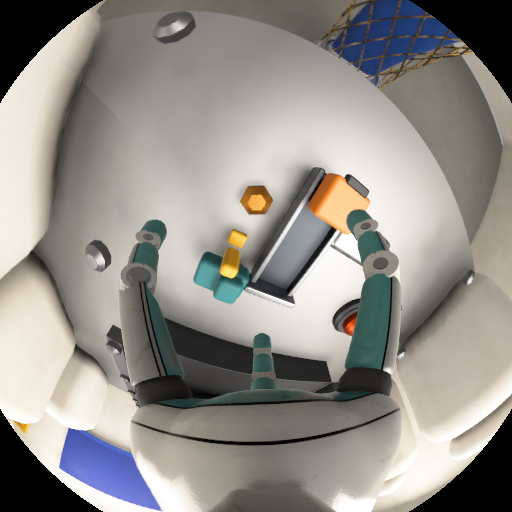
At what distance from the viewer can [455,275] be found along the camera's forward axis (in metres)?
0.504

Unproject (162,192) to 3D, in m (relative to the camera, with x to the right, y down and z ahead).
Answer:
(-0.211, -0.144, 0.351)

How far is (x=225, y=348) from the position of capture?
576 mm

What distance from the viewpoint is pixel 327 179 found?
0.266 metres

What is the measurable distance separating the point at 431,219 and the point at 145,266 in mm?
701

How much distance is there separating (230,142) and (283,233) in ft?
0.700

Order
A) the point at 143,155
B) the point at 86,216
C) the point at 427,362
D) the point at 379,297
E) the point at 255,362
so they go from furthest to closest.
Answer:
1. the point at 427,362
2. the point at 86,216
3. the point at 143,155
4. the point at 255,362
5. the point at 379,297

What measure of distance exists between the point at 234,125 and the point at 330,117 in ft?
0.659

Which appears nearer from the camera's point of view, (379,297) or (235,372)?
(379,297)

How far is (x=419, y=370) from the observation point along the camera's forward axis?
1.509ft

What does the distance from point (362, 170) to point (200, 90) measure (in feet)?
1.289

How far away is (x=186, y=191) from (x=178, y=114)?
177mm

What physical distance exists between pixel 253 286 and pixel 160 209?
11.02 inches

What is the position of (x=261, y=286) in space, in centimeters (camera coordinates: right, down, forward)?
(1.2, 6.8, 40.0)

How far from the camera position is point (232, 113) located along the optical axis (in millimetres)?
275

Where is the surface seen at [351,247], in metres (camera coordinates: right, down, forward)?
(0.221, -0.020, 0.375)

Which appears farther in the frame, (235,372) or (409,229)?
(235,372)

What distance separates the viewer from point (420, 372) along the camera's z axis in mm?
449

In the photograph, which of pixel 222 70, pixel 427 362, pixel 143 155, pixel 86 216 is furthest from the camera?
pixel 427 362

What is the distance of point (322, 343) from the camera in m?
0.639

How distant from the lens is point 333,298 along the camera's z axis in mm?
512

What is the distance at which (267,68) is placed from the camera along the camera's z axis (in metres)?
0.221

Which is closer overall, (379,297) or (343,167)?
(379,297)
